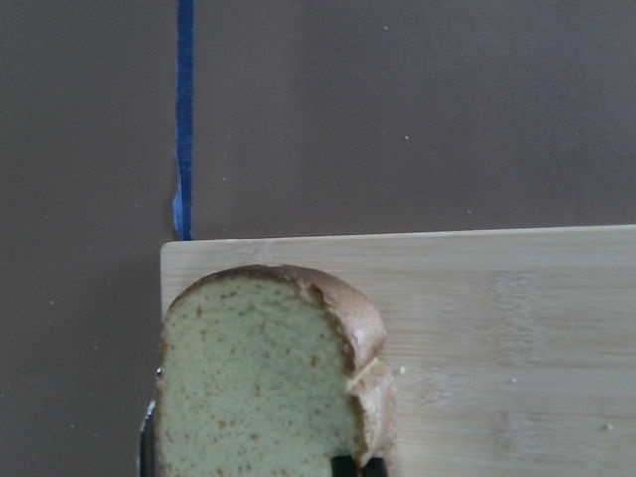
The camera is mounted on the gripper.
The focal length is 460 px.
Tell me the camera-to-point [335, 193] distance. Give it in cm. 22.3 cm.
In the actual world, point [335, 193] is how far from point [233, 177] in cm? 5.4 cm.
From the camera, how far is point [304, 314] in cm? 14.9 cm.
